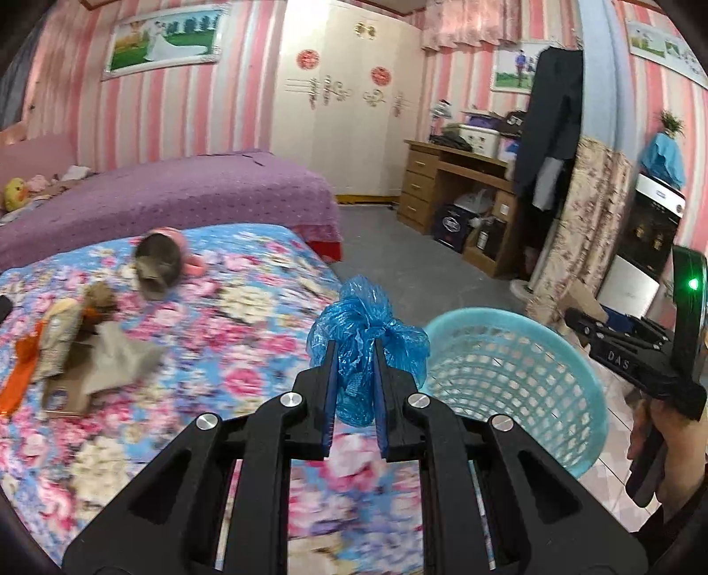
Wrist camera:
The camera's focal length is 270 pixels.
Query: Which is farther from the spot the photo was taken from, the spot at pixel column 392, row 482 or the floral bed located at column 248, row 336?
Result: The floral bed located at column 248, row 336 sits farther back.
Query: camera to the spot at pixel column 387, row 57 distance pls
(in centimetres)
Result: The camera is 203 centimetres from the spot at pixel column 387, row 57.
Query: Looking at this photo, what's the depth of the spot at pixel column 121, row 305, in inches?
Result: Looks like 10 inches.
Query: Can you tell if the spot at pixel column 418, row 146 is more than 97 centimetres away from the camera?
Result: Yes
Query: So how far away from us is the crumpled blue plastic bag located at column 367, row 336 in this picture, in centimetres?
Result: About 12 centimetres.
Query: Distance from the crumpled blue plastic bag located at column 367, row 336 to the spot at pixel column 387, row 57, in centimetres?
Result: Just about 298 centimetres.
